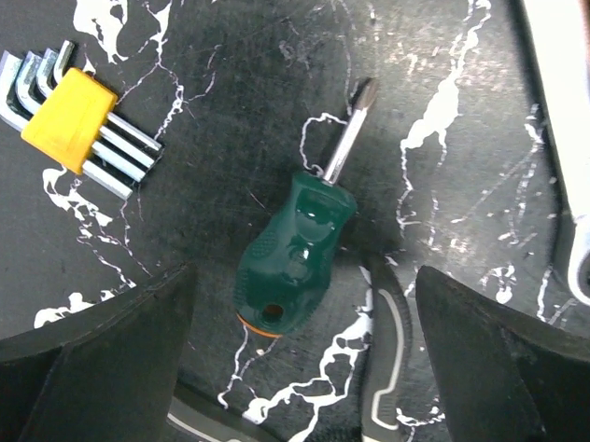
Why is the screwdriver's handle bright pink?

The screwdriver's handle isn't pink; it is dark green.

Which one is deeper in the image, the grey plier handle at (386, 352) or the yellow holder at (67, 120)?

grey plier handle

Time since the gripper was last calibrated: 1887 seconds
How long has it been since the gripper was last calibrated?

It has been 1887 seconds since the gripper was last calibrated.

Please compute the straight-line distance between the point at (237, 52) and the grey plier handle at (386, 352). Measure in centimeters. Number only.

13.4

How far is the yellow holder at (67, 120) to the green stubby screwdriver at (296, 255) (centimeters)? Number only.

9.6

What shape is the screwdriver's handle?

It is short and chunky, with a rounded, bulging grip and a narrower waist near the shaft end.

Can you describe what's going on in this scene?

Several hand tools lie on a black surface with white marble-like veins. A short screwdriver sits in the middle, with a set of hex keys in a holder at the upper left and parts of other tools around the edges. Two dark gripper fingers reach in from the lower left and lower right.

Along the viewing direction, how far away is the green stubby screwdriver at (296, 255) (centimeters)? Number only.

13.7

